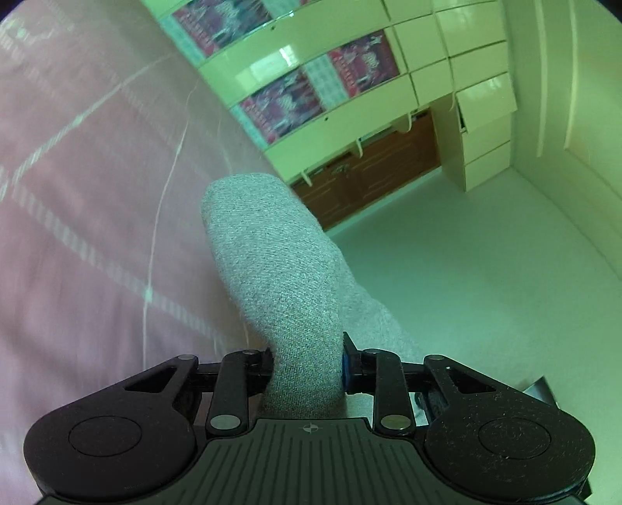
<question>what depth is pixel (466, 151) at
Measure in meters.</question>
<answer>About 2.46 m.</answer>
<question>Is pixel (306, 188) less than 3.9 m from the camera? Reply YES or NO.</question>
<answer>YES.</answer>
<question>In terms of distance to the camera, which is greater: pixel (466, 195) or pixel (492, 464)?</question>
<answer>My answer is pixel (466, 195).</answer>
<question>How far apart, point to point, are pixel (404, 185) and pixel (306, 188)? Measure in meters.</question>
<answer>I'd say 1.18 m.</answer>
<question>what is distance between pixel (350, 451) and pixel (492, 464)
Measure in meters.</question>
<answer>It comes to 0.03 m.</answer>
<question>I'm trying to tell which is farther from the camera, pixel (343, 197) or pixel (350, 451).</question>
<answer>It's pixel (343, 197).</answer>
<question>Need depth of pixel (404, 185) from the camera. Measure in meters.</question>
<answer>I'd estimate 3.12 m.</answer>
